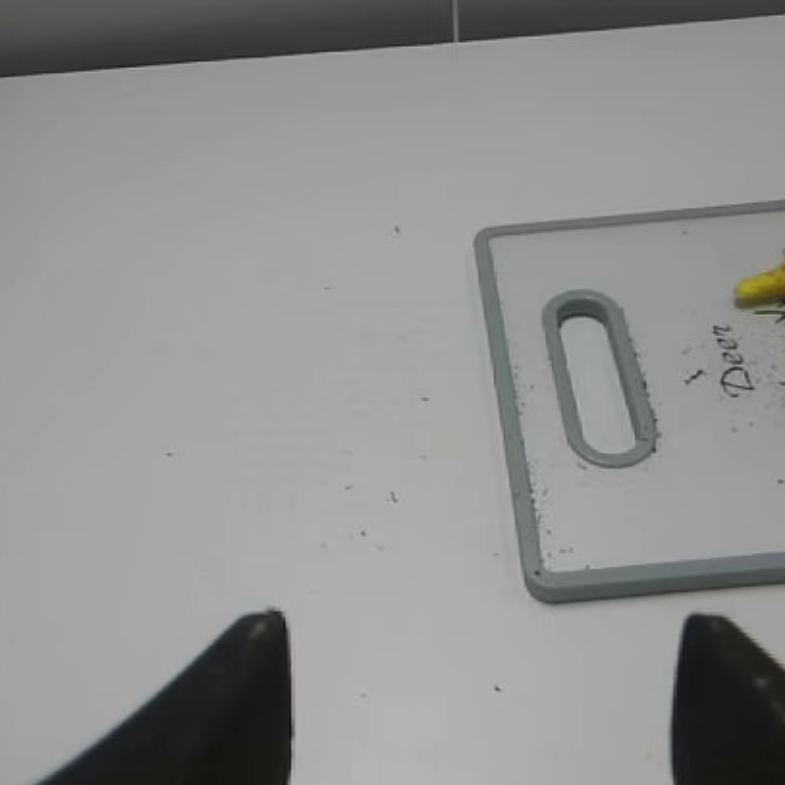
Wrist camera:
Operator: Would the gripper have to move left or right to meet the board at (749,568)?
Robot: Right, no doubt.
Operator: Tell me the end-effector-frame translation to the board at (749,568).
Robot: The gripper should go 10.9 cm to the right, 10.9 cm down and 23.4 cm forward.
